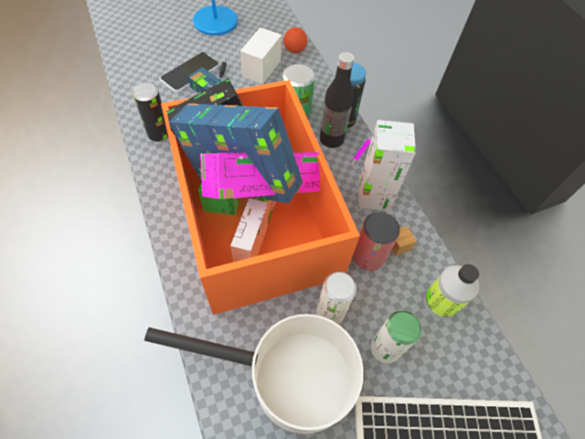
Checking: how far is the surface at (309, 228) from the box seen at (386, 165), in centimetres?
20.6cm
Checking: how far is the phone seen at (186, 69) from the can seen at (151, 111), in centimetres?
26.4cm
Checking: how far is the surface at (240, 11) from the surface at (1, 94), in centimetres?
151.1cm
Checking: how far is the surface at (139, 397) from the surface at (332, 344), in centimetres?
93.9cm
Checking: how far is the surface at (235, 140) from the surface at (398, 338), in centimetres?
39.6cm
